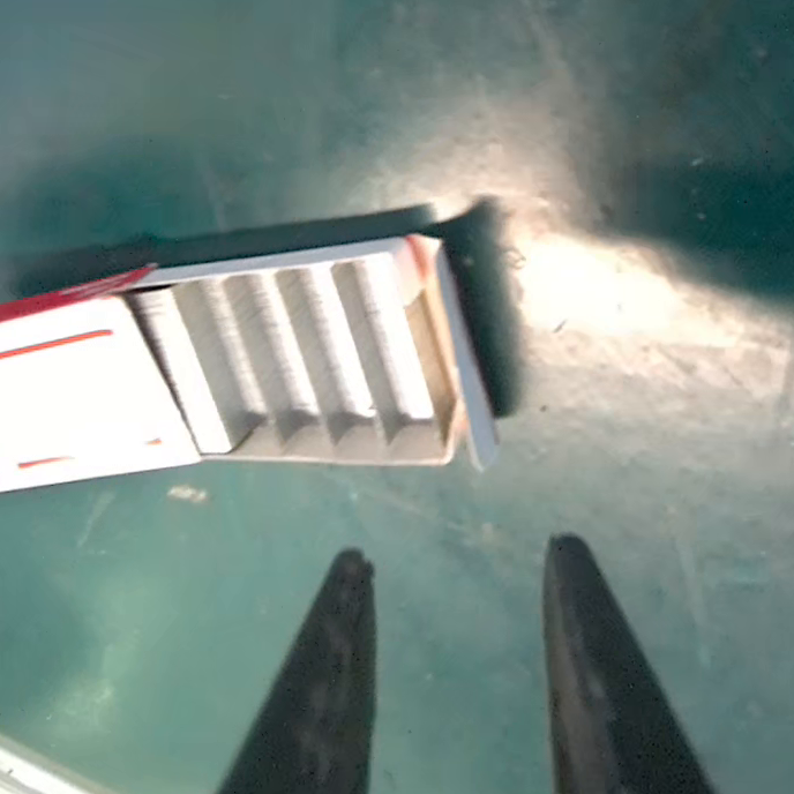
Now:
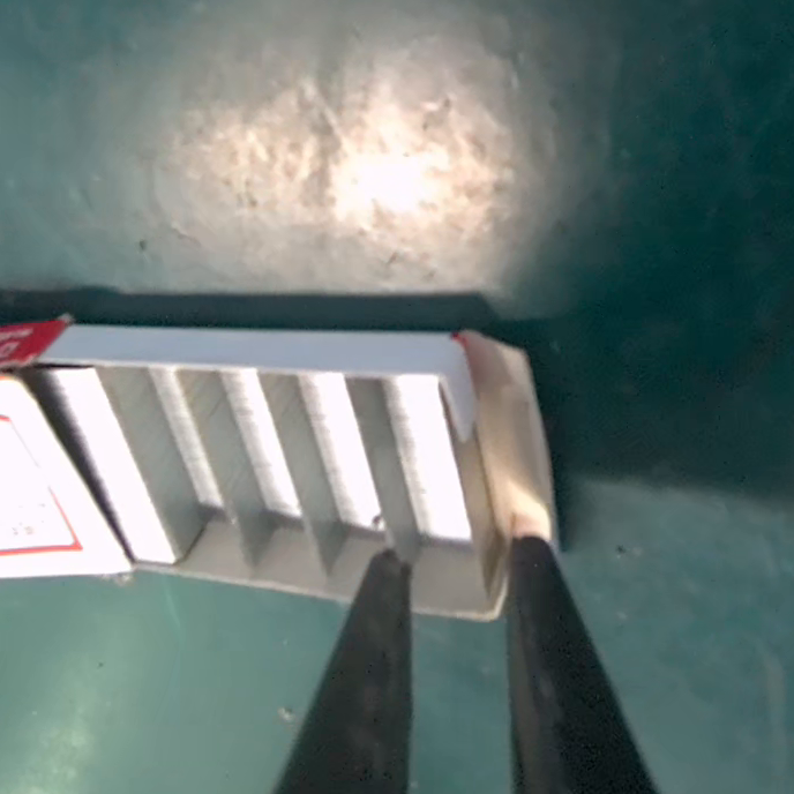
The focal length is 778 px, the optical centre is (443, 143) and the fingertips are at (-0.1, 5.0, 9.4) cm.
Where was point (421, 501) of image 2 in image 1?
[396, 382]
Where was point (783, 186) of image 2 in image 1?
[592, 92]
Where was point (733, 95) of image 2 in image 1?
[548, 32]
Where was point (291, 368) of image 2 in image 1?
[295, 265]
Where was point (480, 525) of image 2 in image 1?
[434, 383]
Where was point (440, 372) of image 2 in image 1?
[391, 250]
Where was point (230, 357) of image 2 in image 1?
[256, 265]
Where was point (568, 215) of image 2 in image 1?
[462, 134]
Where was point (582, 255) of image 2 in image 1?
[476, 162]
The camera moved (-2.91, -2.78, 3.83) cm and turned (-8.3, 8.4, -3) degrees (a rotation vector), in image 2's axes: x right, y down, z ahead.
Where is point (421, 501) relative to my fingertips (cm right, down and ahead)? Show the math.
Same point in image 1: (396, 382)
Lens distortion: small
Without the rotation = (396, 382) rotated by (8.3, -8.4, 3) degrees = (274, 261)
Parallax in y = 261 − 501 = -240 px
Pixels from centre = 261 − 143 = 118 px
Depth = (focal length × move down − pixels from centre × move ahead) ÷ parallax = (778 × (-2.78) − 118 × 3.83) ÷ (-240) = (-2162.84 − 451.94) ÷ (-240) = -2614.78 ÷ (-240) = 10.9 cm
Right of the camera ≈ -0.3 cm
Down from the camera ≈ 4.7 cm
Offset = (right, down, depth) − fingertips = (-0.3, 4.7, 10.9) − (-0.1, 5.0, 9.4) = (-0.2, -0.3, 1.5) cm
Between the fingers? maybe
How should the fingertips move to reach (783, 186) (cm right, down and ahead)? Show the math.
Same point in image 1: (592, 92)
Lens distortion: small
Without the rotation = (592, 92) rotated by (8.3, -8.4, 3) degrees = (483, -16)
Parallax in x = 483 − 783 = -300 px
Pixels from centre = 483 − 443 = 40 px
Depth = (focal length × move right − pixels from centre × move ahead) ÷ parallax = (778 × (-2.91) − 40 × 3.83) ÷ (-300) = (-2263.98 − 153.2) ÷ (-300) = -2417.18 ÷ (-300) = 8.1 cm
Right of the camera = (x − centre x) × depth ÷ focal length = (783 − 443) × 8.1 ÷ 778 = 3.5 cm
Down from the camera = (y − centre y) × depth ÷ focal length = (186 − 143) × 8.1 ÷ 778 = 0.4 cm
Offset = (right, down, depth) − fingertips = (3.5, 0.4, 8.1) − (-0.1, 5.0, 9.4) = (3.6, -4.6, -1.3) cm
Between the fingers? no
